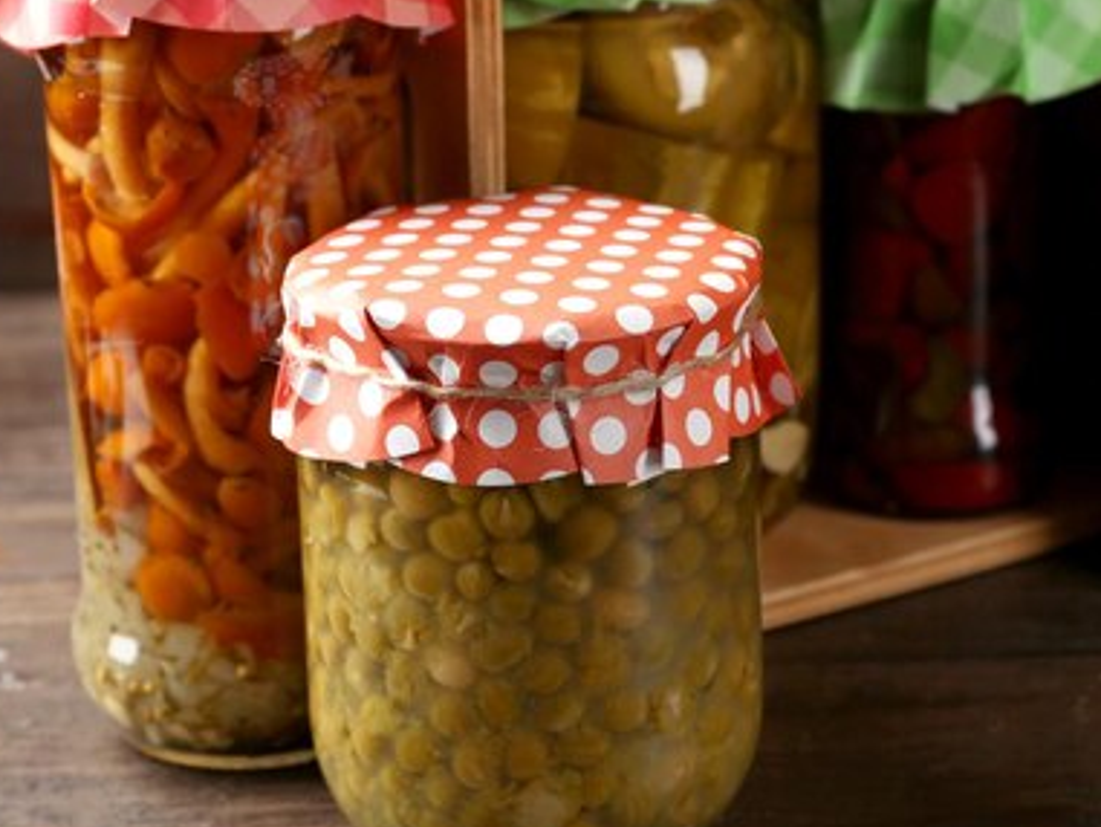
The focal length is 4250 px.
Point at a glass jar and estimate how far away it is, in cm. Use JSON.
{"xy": [200, 351], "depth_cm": 94.2}
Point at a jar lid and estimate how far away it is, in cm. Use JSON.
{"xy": [527, 342], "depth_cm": 87.0}
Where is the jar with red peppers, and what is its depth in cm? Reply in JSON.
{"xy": [949, 160], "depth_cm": 106.4}
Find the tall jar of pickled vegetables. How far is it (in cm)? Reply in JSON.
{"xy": [668, 59], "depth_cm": 99.3}
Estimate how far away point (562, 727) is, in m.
0.902
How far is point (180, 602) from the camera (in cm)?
96.3
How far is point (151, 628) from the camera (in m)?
0.966
